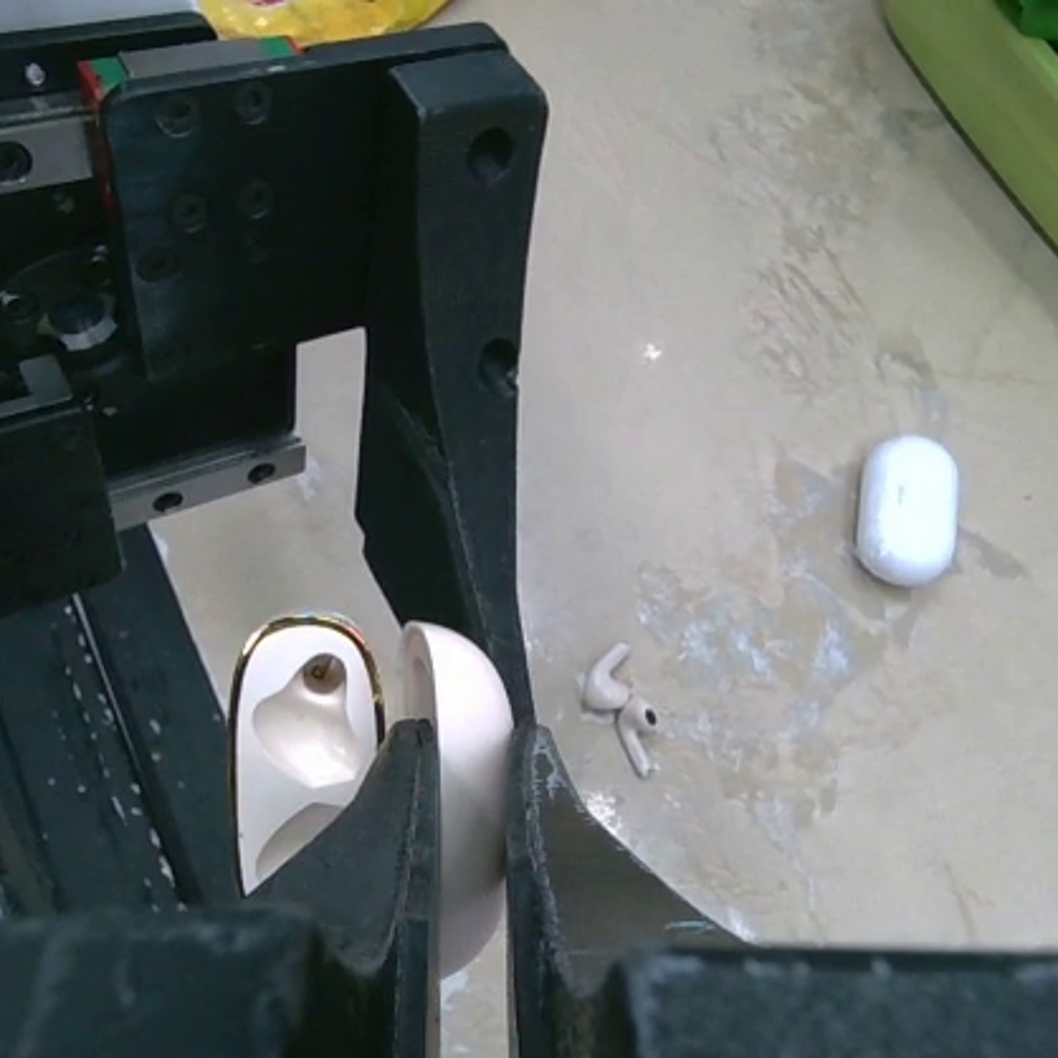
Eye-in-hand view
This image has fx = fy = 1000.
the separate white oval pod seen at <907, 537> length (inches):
2.5
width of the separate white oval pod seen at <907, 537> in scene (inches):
1.6
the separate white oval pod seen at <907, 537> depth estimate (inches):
16.2
